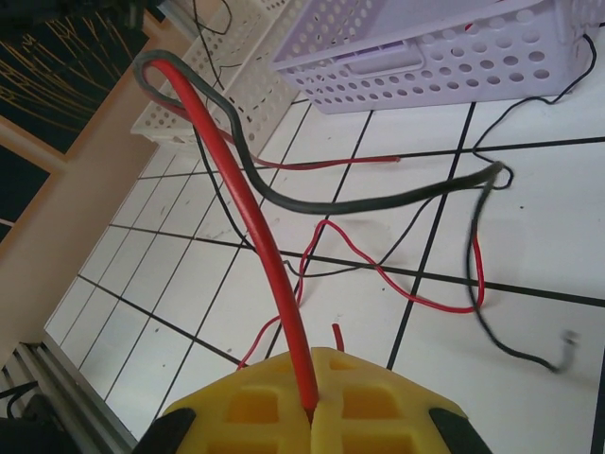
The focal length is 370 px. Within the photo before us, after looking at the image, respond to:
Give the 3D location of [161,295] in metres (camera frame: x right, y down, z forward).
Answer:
(-0.164, 0.075, 0.433)

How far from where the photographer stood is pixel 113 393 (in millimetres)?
391

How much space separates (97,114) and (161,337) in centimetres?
53.4

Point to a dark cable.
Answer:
(322, 207)

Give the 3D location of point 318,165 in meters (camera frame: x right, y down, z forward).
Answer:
(0.016, -0.065, 0.372)

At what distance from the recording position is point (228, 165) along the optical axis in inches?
2.47

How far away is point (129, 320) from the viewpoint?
44.8cm

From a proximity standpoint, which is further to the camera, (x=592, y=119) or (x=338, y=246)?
(x=338, y=246)

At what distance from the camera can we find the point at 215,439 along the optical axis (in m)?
0.057

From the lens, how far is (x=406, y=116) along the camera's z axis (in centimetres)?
32.8

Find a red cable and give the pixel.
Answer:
(249, 218)

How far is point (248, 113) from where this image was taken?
430mm

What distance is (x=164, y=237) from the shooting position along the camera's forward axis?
50.4 cm

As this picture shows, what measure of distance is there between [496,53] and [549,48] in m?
0.029

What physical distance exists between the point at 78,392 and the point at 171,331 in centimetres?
16.6

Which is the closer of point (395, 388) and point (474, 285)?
point (395, 388)

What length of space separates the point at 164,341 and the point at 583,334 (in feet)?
1.152

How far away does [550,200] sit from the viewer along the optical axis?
215 millimetres

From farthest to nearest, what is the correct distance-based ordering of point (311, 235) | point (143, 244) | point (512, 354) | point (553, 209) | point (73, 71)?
point (73, 71) > point (143, 244) > point (311, 235) > point (553, 209) > point (512, 354)
